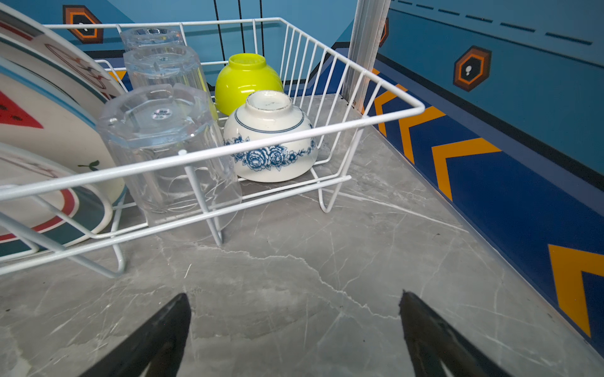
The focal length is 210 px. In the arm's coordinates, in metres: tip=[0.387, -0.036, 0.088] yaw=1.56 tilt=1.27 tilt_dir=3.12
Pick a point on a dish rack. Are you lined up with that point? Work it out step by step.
Dish rack: pixel (70, 253)
Where the gripper would land if it went straight down: (289, 346)
Offset right in the picture: about -0.133 m
Offset up in the picture: about 0.033 m
Picture right, in the arm's axes = (cos(yaw), sin(yaw)) = (cos(1.56), sin(1.56)) = (0.011, 1.000)
Picture up, in the arm's axes = (-sin(yaw), cos(yaw)) = (-1.000, 0.011)
Move = offset right * picture right + offset up * picture up = -0.133 * (0.011, 1.000) + 0.033 * (-1.000, 0.011) = (-0.034, -0.133) m
Target = tip + move = (0.387, -0.036) + (-0.034, -0.133) = (0.353, -0.169) m
Distance to move = sqrt((-0.034)^2 + (-0.133)^2) = 0.137 m
Lined up (within 0.02 m)? 0.137 >= 0.02, so no
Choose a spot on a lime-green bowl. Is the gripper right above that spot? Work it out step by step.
Lime-green bowl: pixel (246, 76)
Where the gripper would land if it went straight down: (289, 346)
Offset right in the picture: about -0.062 m
Offset up in the picture: about 0.274 m
Picture right, in the arm's axes = (cos(yaw), sin(yaw)) = (cos(1.56), sin(1.56)) = (0.011, 1.000)
Picture up, in the arm's axes = (-sin(yaw), cos(yaw)) = (-1.000, 0.011)
Move = offset right * picture right + offset up * picture up = -0.062 * (0.011, 1.000) + 0.274 * (-1.000, 0.011) = (-0.275, -0.059) m
Target = tip + move = (0.387, -0.036) + (-0.275, -0.059) = (0.112, -0.095) m
Distance to move = sqrt((-0.275)^2 + (-0.059)^2) = 0.281 m
Lined up (within 0.02 m)? 0.281 >= 0.02, so no
